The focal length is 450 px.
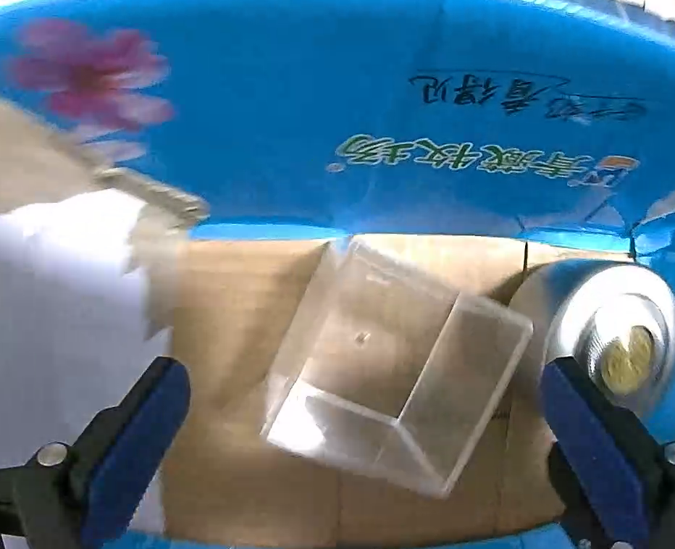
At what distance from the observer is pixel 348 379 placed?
210 millimetres

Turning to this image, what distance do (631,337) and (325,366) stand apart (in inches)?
5.32

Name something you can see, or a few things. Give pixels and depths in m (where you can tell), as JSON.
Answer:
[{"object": "silver can", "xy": [620, 332], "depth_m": 0.133}, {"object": "open blue cardboard carton", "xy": [359, 101]}, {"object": "clear plastic box", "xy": [396, 369]}, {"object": "white sheet", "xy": [11, 305]}]

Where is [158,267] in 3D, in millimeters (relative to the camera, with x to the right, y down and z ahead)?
(-84, -2, 197)

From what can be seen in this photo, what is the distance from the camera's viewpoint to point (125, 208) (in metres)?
0.177

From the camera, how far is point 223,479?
0.205 m

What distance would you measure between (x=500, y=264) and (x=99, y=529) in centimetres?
20.0

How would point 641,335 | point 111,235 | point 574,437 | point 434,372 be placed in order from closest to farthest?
1. point 574,437
2. point 641,335
3. point 111,235
4. point 434,372

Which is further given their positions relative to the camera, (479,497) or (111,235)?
(479,497)

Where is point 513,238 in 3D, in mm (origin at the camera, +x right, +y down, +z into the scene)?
(87, -17, 209)

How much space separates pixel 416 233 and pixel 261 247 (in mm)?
73

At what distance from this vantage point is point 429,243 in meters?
0.208

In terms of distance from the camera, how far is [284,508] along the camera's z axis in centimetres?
20.7

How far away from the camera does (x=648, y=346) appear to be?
0.133 m

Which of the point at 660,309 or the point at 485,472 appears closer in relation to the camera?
the point at 660,309

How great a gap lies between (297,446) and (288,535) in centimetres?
7.0

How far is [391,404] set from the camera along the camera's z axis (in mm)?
212

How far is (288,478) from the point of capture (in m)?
0.207
